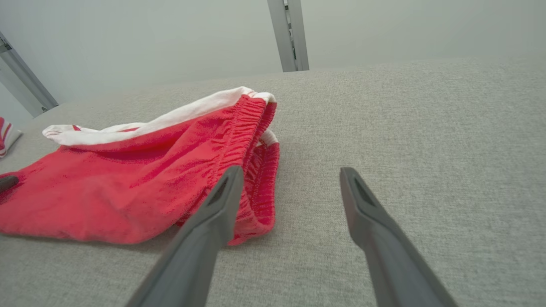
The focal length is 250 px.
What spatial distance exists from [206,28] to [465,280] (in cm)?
71.6

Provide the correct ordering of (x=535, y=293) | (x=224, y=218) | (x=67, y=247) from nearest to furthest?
(x=224, y=218) < (x=535, y=293) < (x=67, y=247)

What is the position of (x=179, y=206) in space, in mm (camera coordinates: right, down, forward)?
(-58, 33, 154)

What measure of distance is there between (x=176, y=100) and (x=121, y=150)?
14.9cm

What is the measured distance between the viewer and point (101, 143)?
250mm

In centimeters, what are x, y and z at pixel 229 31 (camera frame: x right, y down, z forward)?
(-11.1, -31.8, 64.2)

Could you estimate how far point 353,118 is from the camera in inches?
9.14

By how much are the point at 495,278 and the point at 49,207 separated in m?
0.332

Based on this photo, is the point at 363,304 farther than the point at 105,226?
No

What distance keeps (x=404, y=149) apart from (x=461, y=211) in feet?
0.199

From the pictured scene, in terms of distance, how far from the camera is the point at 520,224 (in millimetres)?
131

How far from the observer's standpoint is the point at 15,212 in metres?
0.234

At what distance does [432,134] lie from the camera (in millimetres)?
196

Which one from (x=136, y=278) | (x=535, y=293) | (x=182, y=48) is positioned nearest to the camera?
(x=535, y=293)

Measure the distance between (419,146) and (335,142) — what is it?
0.066 meters

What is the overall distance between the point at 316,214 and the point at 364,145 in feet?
0.253

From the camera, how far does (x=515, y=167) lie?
0.157 meters

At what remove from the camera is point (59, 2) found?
70.0cm

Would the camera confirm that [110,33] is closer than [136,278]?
No

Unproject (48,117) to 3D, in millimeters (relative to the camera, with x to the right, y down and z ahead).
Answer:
(-423, -68, 465)

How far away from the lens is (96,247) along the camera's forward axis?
0.191m

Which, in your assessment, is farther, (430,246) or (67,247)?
(67,247)

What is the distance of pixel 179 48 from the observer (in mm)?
708
